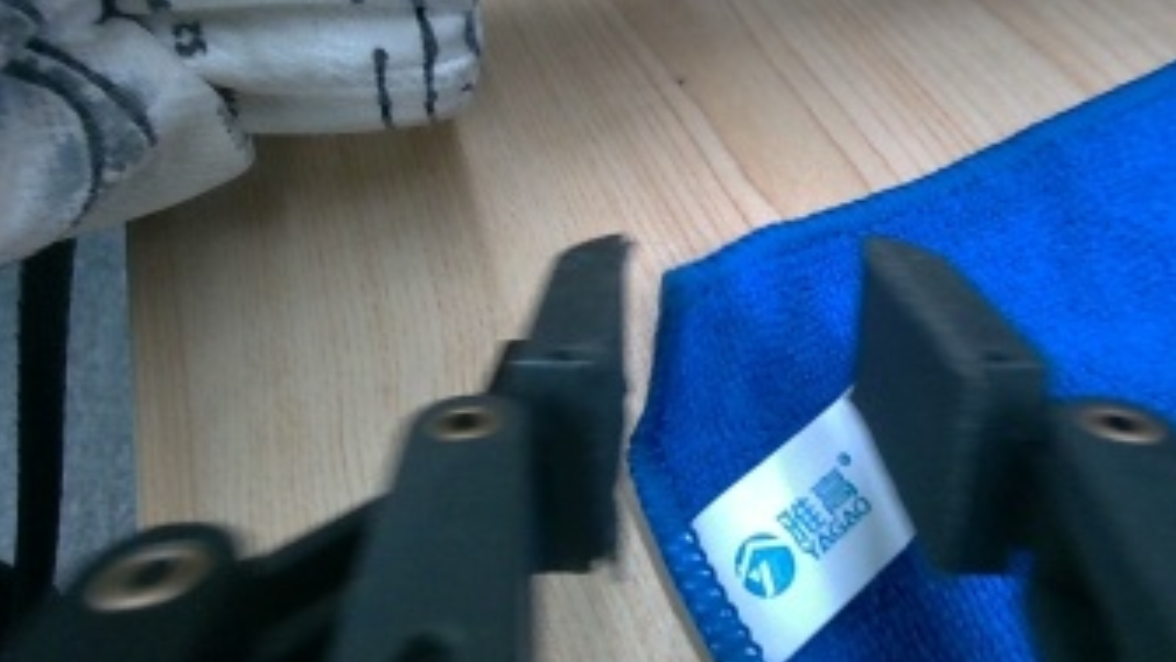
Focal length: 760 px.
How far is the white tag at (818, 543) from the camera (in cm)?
10.4
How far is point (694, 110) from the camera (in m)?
0.157
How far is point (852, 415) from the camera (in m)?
0.103
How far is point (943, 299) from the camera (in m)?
0.082
